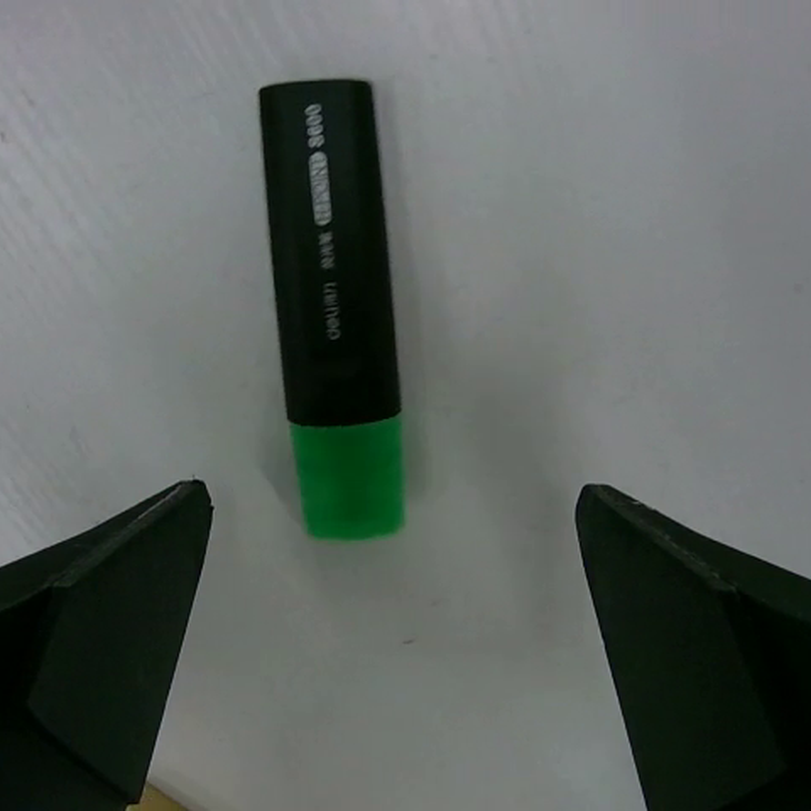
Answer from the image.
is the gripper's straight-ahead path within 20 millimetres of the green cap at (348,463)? Yes.
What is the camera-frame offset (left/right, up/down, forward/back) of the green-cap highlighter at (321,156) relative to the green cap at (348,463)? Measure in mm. left 4; up 64; back 21
